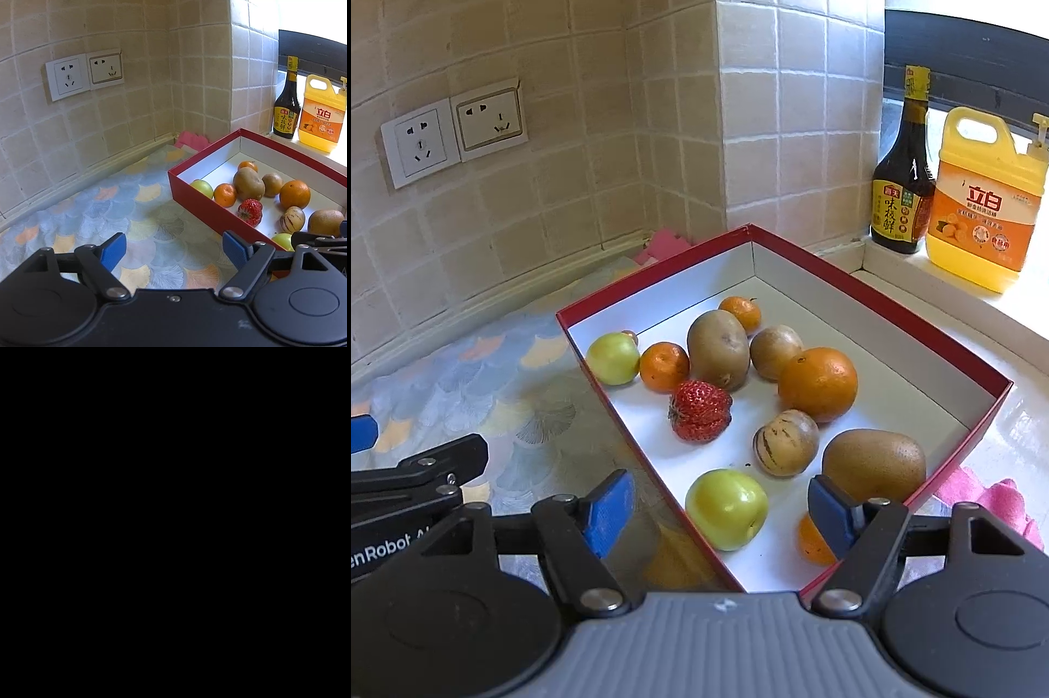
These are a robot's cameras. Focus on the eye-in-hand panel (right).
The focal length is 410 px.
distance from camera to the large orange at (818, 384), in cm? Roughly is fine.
27 cm
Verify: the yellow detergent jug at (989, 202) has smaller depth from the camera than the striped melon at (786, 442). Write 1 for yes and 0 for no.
0
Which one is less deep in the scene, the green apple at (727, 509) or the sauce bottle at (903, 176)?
The green apple
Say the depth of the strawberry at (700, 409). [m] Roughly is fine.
0.29 m
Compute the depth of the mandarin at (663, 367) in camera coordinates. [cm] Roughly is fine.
33 cm
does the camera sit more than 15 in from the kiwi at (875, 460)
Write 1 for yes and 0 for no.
0
